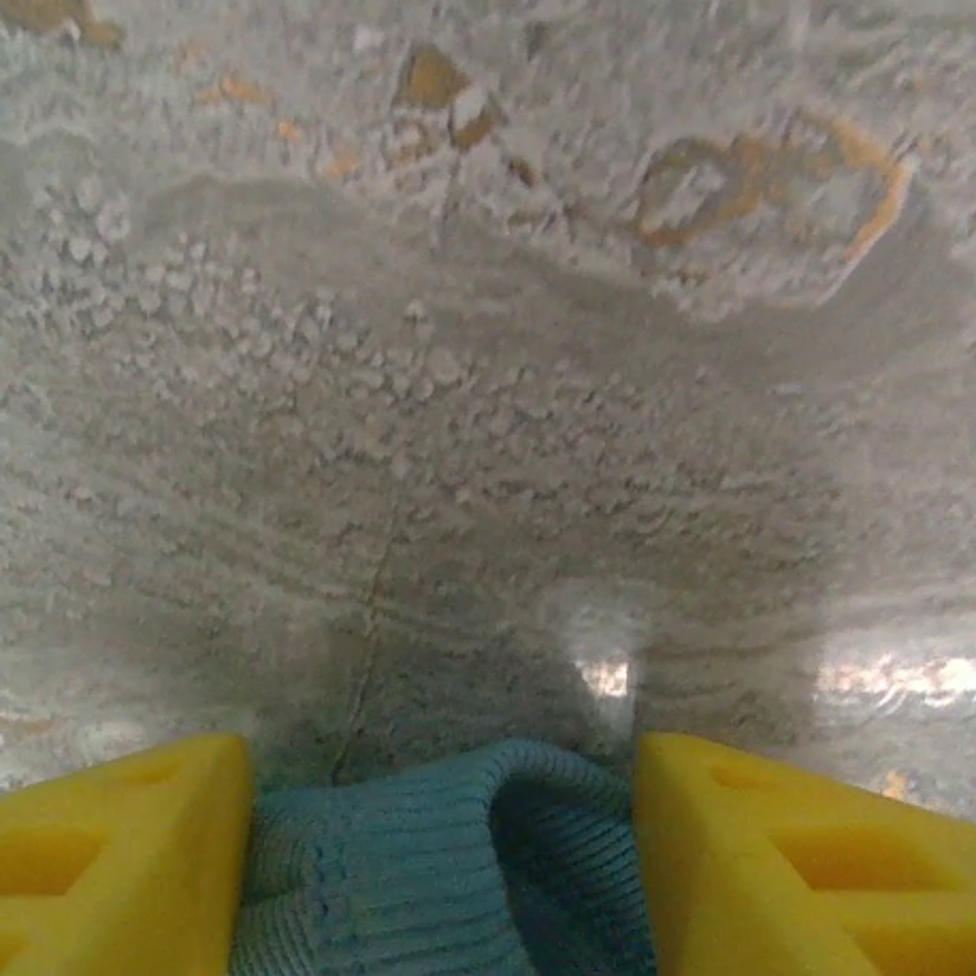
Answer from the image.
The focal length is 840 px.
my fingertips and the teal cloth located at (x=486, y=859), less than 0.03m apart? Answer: yes
